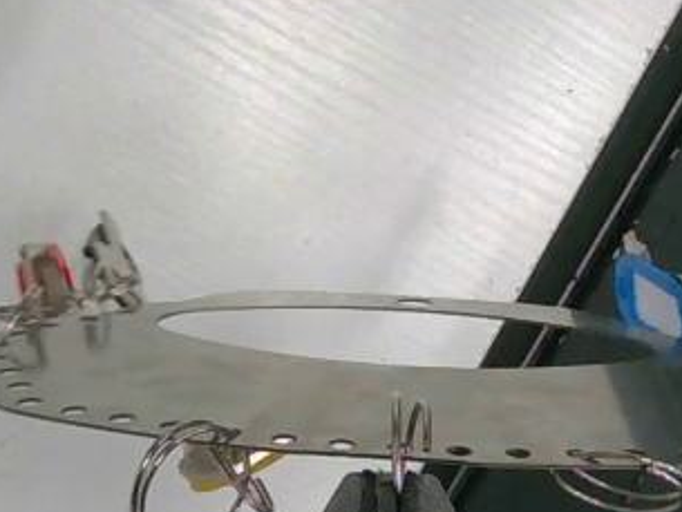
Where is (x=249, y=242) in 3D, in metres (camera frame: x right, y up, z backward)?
(-0.033, 0.004, -0.357)

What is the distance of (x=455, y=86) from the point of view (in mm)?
361

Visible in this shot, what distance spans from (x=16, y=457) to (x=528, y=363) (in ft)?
0.642

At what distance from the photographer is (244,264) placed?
358mm

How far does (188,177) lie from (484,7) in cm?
12.2

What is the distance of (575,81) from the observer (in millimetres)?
368

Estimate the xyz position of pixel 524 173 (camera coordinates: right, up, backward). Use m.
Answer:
(0.070, 0.031, -0.370)

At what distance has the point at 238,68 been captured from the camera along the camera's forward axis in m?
0.349

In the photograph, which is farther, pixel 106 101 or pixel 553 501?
pixel 553 501

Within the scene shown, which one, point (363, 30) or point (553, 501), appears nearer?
point (363, 30)

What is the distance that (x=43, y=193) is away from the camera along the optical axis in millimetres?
344

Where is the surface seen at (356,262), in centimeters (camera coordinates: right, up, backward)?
(0.6, -0.3, -36.4)

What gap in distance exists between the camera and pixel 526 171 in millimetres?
370

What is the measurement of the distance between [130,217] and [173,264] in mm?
22

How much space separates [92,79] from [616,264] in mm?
203

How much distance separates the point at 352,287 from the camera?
0.365m

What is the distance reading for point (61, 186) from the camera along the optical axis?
0.345 m

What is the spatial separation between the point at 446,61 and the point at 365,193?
5.5 cm

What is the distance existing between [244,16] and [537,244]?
0.136m

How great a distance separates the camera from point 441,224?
14.44 inches
